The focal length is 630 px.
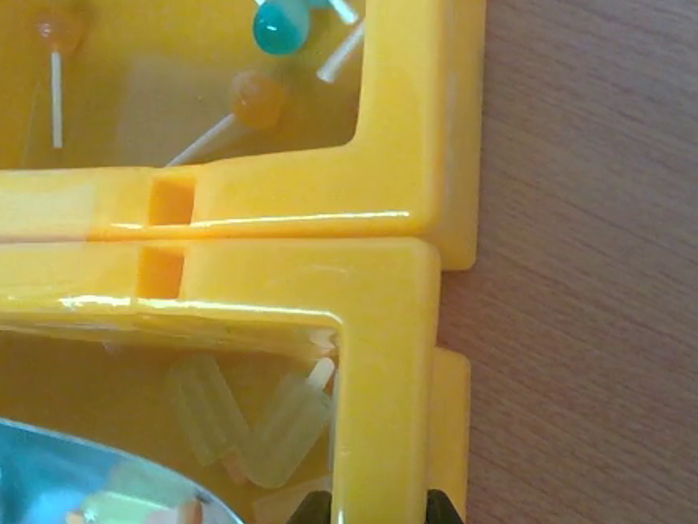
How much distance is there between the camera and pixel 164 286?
9.2cm

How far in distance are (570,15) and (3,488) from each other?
0.564ft

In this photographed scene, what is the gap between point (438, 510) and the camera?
8.2 cm

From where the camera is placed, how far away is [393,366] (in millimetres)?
79

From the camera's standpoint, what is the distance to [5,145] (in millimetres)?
200

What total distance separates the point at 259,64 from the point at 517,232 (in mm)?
90

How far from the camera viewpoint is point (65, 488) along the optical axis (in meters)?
0.138

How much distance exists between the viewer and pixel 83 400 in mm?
178

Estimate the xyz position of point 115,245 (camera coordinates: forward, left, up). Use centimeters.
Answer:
(9.5, 3.5, 0.2)

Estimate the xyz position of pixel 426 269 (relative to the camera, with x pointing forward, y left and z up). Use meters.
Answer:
(0.080, -0.010, -0.001)

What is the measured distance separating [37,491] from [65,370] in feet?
0.156

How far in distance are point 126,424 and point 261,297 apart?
0.103m

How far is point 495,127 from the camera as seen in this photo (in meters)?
0.150

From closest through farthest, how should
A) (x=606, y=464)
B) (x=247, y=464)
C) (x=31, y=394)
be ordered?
1. (x=606, y=464)
2. (x=247, y=464)
3. (x=31, y=394)

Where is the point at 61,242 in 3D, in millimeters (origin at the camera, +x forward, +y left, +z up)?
(100, 45, 3)

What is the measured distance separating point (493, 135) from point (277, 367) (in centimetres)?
7.6

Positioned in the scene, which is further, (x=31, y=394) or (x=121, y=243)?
(x=31, y=394)

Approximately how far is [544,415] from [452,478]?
0.026 m

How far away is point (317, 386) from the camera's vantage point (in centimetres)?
14.2

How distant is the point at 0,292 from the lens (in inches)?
3.98

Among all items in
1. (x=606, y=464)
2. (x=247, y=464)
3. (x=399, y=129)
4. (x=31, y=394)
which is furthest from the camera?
(x=31, y=394)

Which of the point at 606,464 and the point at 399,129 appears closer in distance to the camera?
the point at 399,129
